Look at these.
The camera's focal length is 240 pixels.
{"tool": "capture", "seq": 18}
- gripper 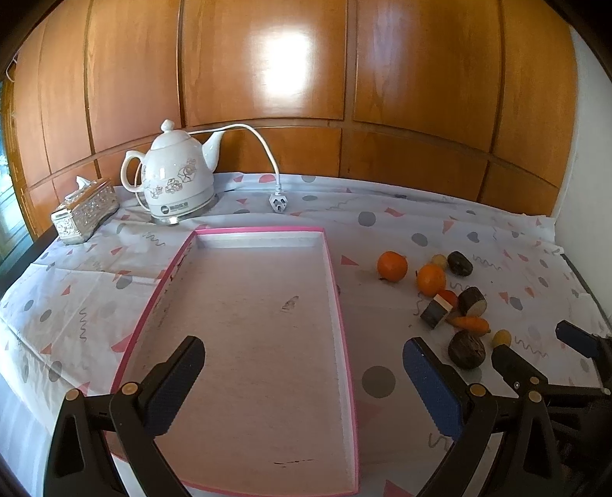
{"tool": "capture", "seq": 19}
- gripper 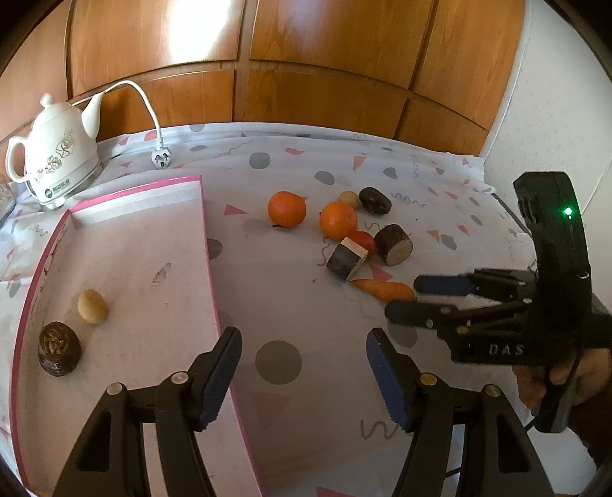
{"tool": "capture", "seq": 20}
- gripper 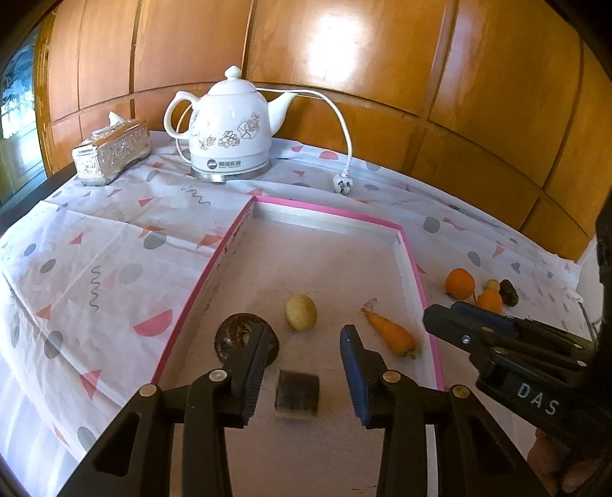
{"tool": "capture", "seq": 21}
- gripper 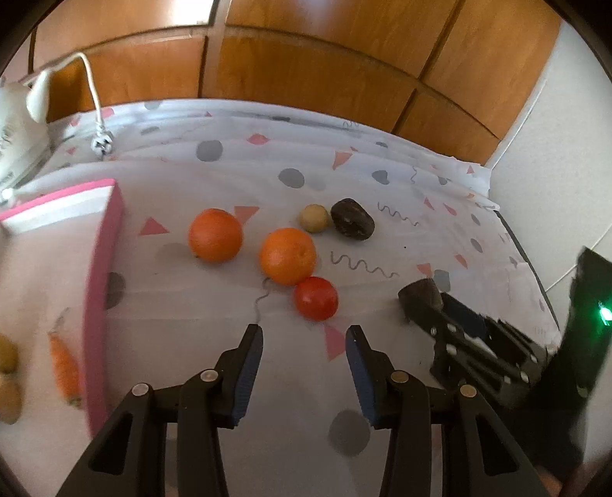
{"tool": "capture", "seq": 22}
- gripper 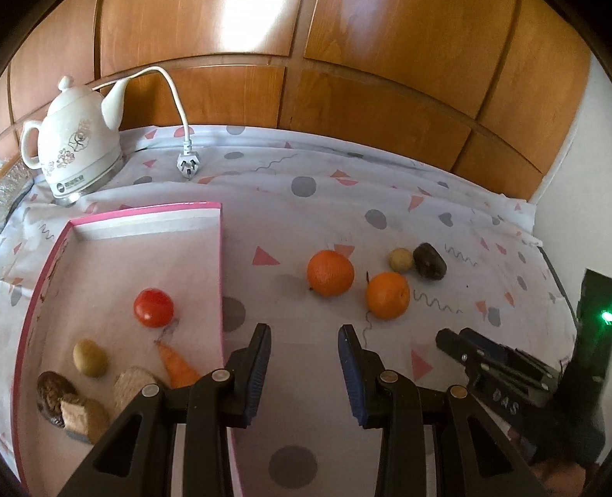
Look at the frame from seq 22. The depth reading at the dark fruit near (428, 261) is 229 millimetres.
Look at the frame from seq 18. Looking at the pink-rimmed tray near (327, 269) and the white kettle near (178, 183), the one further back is the white kettle.
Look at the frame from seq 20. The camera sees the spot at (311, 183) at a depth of 400 millimetres.
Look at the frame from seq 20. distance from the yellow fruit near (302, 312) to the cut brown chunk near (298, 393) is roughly 63 millimetres
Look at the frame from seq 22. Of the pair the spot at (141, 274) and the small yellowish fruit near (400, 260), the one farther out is the small yellowish fruit near (400, 260).
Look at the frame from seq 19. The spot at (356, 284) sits 205 millimetres from the camera.
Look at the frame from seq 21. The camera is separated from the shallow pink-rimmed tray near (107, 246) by 131 millimetres.
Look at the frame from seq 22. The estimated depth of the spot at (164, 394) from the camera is 62 millimetres.
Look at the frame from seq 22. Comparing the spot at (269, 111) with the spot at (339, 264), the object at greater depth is the spot at (269, 111).
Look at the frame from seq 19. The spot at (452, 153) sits 587 millimetres from the camera.
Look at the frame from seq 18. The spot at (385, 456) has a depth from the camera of 117 millimetres.
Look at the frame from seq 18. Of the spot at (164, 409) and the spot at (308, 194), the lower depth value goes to the spot at (164, 409).
